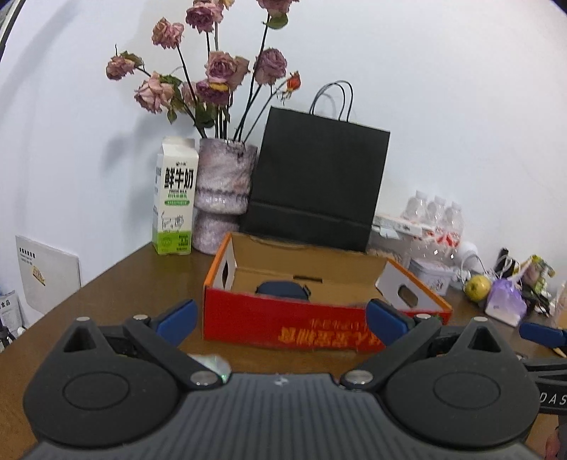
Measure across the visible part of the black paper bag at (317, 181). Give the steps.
Actual size ~ 25.6 cm
Edges: (255, 168), (377, 195)
Size in pixels = sqrt((377 - 255)**2 + (195 - 168)**2) = 125 px
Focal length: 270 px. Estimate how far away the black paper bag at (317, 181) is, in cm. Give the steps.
Distance from the camera = focal length * actual size / size in pixels = 270 * 25.6 / 125 = 55.3 cm
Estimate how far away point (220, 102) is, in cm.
42.2
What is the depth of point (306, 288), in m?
0.406
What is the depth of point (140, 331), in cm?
8.0
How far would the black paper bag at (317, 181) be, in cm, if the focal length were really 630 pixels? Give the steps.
Distance from the camera = focal length * actual size / size in pixels = 630 * 25.6 / 125 = 129.0 cm
